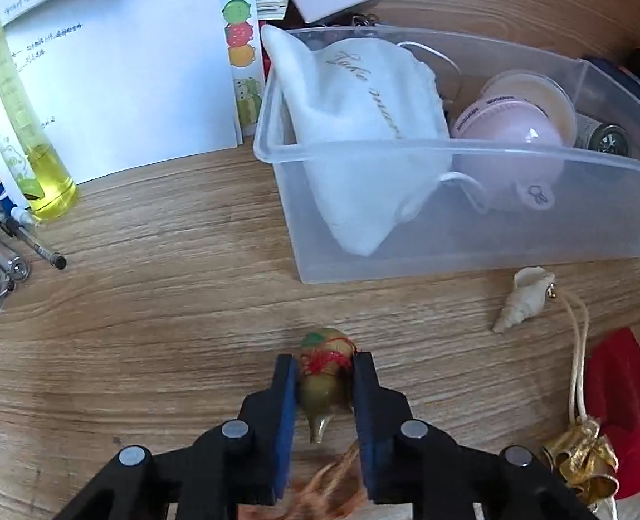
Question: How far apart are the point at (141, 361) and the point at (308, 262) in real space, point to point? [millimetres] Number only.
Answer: 86

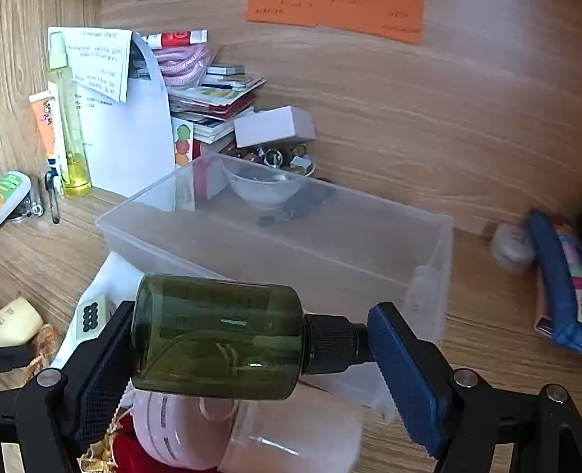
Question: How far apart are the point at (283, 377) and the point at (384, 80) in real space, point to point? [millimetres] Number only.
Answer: 354

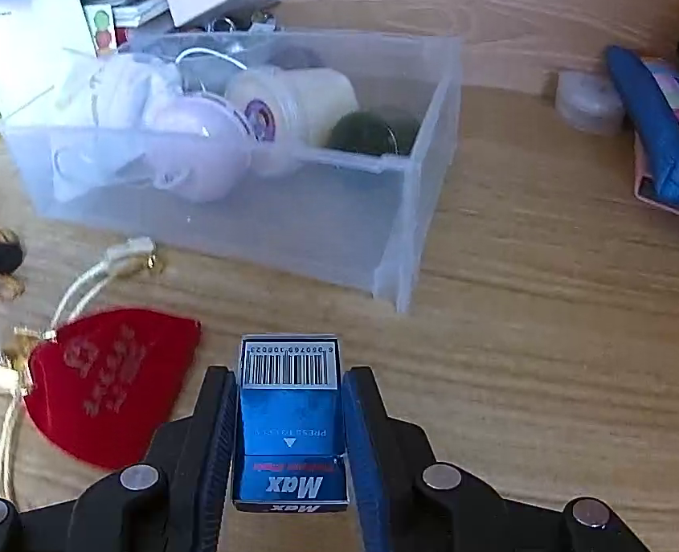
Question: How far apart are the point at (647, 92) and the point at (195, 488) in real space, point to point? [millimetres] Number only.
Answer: 357

